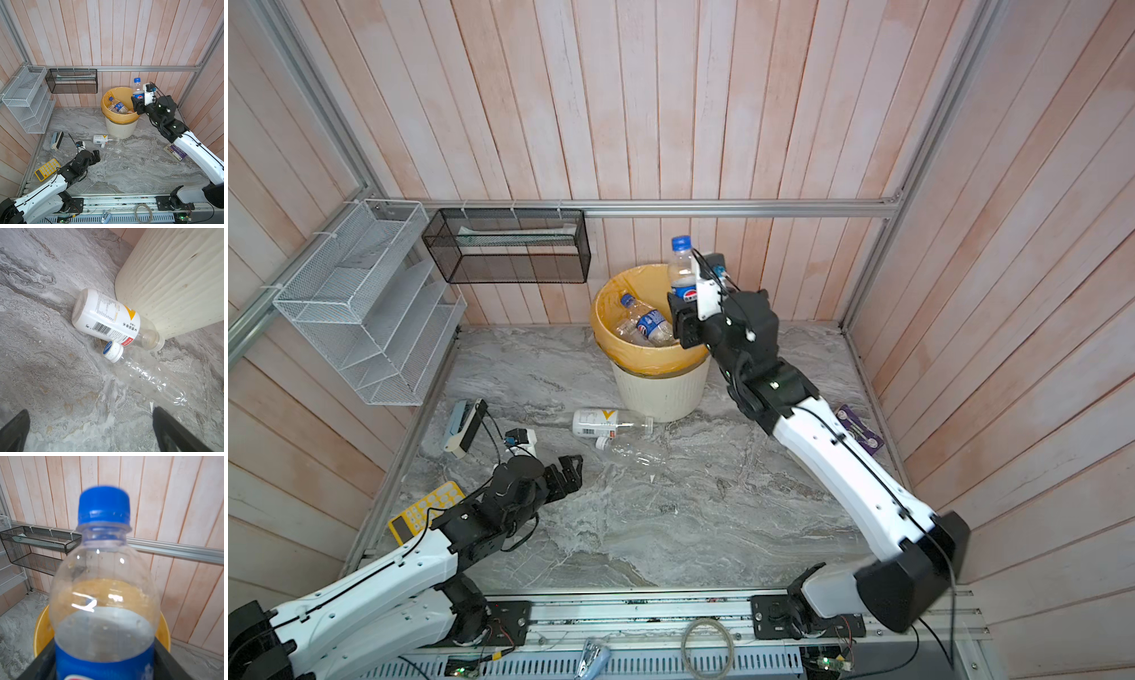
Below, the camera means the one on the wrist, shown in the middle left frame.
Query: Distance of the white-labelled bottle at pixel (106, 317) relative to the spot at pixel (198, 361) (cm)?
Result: About 37.5 centimetres apart.
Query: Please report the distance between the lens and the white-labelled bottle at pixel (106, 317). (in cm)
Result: Its depth is about 18.8 centimetres.
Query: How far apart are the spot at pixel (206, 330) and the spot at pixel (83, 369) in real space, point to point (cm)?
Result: ~54.4 centimetres
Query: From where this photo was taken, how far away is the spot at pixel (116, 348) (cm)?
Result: About 20.1 centimetres from the camera.
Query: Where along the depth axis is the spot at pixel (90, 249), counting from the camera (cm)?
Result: About 33.0 centimetres from the camera.
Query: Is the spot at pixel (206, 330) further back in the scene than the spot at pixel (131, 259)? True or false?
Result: true
